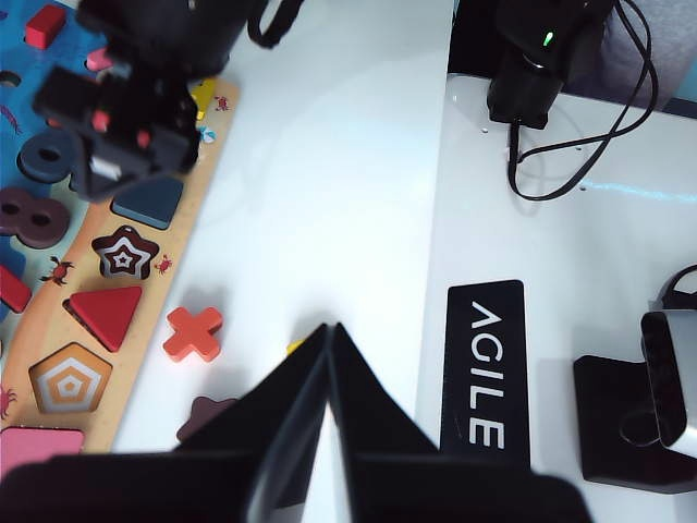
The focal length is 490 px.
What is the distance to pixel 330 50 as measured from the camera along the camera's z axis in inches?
23.34

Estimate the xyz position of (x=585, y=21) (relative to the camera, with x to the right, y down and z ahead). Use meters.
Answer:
(0.210, -0.223, 0.459)

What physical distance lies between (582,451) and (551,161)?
14.31 inches

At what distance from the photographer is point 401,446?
0.226ft

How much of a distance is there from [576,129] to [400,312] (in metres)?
0.43

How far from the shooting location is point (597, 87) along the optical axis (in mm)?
772

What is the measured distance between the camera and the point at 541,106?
639mm

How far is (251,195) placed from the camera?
0.47 metres

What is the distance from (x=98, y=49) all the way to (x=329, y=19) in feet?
0.92

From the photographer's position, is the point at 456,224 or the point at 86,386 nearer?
the point at 86,386

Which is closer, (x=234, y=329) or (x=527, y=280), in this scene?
(x=234, y=329)

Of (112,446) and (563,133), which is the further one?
(563,133)

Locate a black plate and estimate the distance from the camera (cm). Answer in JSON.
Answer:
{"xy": [485, 364], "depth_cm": 48.5}

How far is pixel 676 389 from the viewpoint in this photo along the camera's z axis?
335mm

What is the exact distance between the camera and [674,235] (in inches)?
23.89

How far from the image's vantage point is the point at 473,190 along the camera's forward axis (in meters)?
0.60

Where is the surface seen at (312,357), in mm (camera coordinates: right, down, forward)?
(-9, 19, 97)

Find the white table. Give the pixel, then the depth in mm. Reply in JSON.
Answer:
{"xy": [328, 165], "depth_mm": 501}

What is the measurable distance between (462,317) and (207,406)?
271 mm
